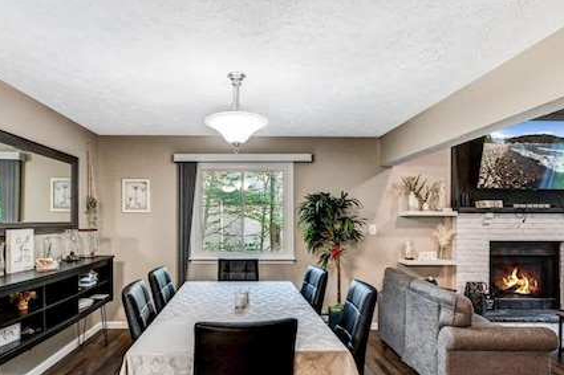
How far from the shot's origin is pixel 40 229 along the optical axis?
3.34 meters

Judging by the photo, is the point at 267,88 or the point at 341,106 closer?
the point at 267,88

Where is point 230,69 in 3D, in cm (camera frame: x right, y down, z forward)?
(-37, -81, 272)

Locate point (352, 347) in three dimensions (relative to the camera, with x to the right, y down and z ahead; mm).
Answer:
(403, 937, 2238)

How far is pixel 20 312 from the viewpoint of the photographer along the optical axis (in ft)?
8.41

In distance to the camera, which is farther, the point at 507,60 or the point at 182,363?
the point at 507,60

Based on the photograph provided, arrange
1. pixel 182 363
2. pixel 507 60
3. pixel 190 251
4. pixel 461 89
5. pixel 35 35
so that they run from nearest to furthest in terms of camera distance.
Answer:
pixel 182 363
pixel 35 35
pixel 507 60
pixel 461 89
pixel 190 251

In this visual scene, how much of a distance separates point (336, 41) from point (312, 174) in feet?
9.39

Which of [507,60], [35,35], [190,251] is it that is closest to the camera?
[35,35]

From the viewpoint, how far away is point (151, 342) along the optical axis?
1.95 metres

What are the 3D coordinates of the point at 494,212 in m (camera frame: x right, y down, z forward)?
(2.71, 0.34, 5.25)

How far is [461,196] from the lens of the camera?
17.2 ft

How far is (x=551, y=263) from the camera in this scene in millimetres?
5410

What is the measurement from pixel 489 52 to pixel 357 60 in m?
0.77

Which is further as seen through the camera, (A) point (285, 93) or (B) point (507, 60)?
(A) point (285, 93)

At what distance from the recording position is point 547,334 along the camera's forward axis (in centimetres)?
298

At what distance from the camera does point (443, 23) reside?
2.17 m

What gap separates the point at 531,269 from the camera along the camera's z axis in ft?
17.8

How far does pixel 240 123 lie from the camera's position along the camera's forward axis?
269cm

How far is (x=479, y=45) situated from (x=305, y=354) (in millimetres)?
2035

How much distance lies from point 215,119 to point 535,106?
194 centimetres

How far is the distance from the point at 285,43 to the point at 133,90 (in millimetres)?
1469

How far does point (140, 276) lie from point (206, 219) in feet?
3.67
